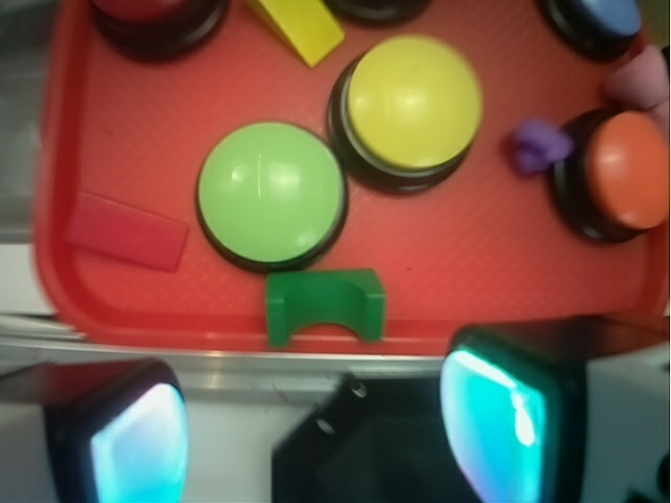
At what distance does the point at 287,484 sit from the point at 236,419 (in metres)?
0.047

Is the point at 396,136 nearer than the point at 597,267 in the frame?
Yes

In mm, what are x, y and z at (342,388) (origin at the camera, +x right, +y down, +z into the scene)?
(13, 73, 190)

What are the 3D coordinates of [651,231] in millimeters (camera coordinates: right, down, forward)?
(236, -18, 222)

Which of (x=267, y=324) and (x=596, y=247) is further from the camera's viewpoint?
(x=596, y=247)

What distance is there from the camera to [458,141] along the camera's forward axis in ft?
0.585

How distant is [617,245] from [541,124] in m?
0.103

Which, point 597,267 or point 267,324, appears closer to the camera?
point 267,324

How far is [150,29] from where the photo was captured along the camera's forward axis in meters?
0.184

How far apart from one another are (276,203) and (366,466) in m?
0.149

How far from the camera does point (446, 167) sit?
0.189 meters

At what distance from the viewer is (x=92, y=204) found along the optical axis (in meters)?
0.189

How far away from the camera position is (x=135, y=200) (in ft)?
0.661

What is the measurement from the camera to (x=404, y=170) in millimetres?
183

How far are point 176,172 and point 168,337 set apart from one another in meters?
0.096

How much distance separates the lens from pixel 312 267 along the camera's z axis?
20.6 cm

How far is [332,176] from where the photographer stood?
0.177 metres

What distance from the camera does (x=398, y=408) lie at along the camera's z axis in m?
0.187

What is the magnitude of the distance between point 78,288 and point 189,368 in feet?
0.261

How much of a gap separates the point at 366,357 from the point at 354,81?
15.0 centimetres

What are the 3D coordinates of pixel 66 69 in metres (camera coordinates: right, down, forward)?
(-0.149, -0.111, 0.189)
